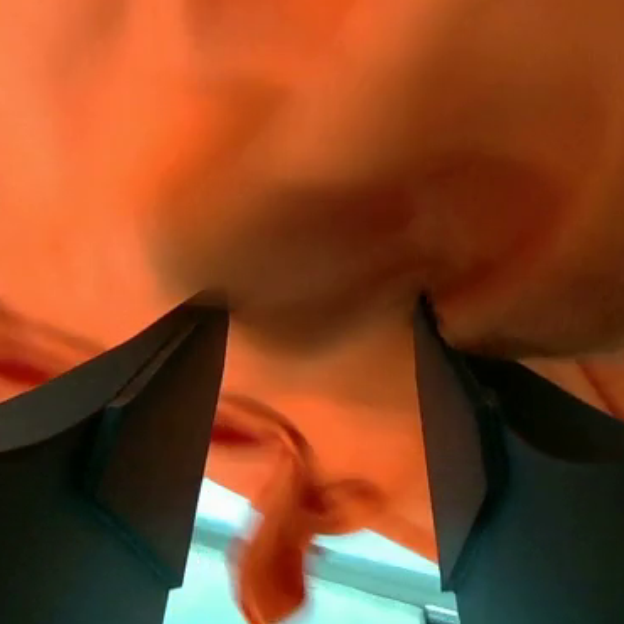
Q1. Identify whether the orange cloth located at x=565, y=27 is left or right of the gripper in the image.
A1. I'd say right.

